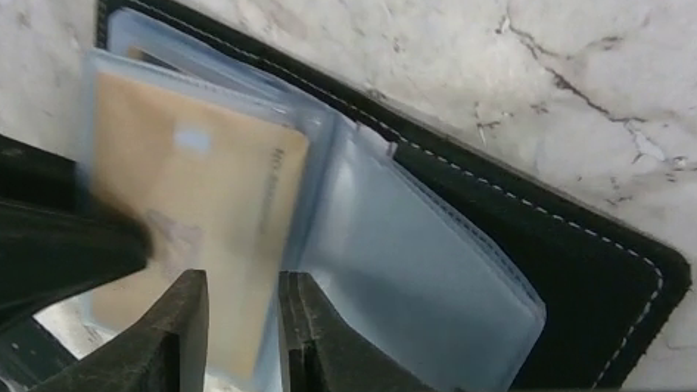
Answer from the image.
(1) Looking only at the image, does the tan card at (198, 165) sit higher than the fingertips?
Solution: Yep.
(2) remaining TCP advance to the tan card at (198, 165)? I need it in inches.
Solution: 1.1 in forward.
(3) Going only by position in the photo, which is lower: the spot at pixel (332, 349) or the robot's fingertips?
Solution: In the photo, the spot at pixel (332, 349) appears lower than the robot's fingertips.
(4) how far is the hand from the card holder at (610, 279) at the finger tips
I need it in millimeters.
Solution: That's about 76 mm.
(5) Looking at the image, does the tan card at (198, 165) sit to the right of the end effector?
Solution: Nope
